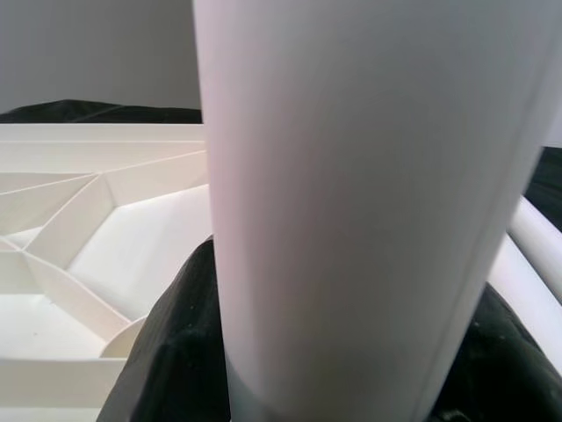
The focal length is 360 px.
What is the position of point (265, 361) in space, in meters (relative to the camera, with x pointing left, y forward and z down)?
(0.003, 0.056, 0.024)

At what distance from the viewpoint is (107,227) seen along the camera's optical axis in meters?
0.264

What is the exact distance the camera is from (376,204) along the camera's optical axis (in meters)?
0.049

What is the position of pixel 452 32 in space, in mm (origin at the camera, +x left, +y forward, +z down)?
(-19, 40, -20)

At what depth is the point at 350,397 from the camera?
57 mm

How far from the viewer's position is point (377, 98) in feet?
0.142

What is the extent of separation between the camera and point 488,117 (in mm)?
45

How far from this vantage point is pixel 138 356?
0.191ft

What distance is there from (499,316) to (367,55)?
5.1 centimetres

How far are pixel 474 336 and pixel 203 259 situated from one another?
51 mm

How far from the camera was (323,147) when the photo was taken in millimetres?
47

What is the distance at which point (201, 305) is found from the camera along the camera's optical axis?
0.061 m

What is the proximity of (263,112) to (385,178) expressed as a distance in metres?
0.019

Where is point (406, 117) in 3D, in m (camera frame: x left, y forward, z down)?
(-0.015, 0.044, -0.011)

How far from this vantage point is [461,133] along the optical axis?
0.046m

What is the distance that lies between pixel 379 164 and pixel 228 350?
0.039 metres
